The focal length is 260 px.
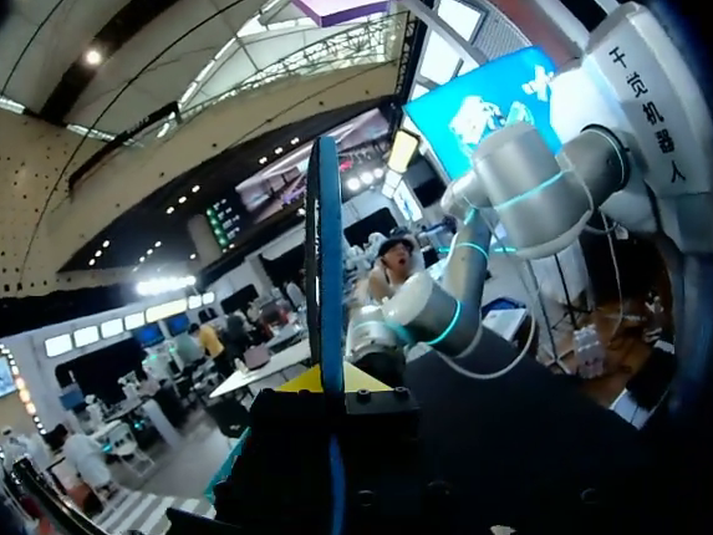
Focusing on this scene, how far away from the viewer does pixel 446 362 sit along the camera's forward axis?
34.29 inches

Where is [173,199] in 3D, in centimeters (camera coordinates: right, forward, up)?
(-452.0, 524.3, 168.4)

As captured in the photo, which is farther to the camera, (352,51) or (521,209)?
(352,51)

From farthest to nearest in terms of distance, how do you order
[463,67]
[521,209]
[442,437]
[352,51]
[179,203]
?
[179,203]
[352,51]
[463,67]
[442,437]
[521,209]

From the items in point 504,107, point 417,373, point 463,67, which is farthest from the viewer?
point 463,67

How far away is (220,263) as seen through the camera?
6.264 metres

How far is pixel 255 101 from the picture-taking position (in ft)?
15.284

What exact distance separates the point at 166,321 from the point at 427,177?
6.842 m

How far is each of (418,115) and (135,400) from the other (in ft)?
18.739

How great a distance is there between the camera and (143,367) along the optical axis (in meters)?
3.568

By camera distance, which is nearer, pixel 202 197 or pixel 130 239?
pixel 130 239

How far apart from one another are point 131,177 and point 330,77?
4824 mm

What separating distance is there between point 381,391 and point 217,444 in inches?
143.88

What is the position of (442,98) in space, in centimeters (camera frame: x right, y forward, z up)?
(46.6, 112.3, 87.5)

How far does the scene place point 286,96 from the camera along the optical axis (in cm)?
493.0

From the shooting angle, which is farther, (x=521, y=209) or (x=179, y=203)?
(x=179, y=203)

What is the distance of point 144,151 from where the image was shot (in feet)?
11.453

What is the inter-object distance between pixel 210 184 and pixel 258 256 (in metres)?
2.302

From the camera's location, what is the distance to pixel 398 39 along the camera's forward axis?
12.527 feet

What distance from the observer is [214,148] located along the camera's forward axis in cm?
457.1

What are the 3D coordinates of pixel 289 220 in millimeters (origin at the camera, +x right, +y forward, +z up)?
(-1721, 6555, 1201)

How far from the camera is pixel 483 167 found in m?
0.298

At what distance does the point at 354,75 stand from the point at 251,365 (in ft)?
19.600
